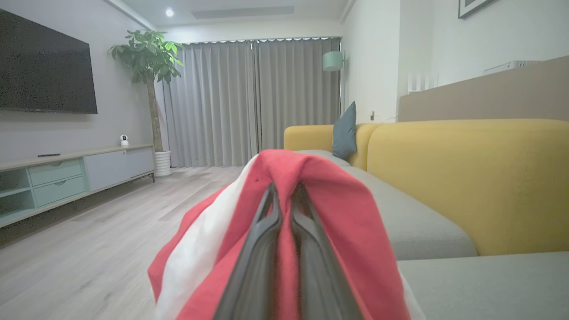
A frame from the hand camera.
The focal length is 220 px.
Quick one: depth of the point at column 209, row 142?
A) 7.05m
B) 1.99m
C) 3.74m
C
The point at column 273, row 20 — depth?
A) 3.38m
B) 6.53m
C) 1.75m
A
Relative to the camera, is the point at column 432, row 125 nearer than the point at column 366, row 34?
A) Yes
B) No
A
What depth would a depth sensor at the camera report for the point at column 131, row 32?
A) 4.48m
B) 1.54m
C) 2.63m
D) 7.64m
C
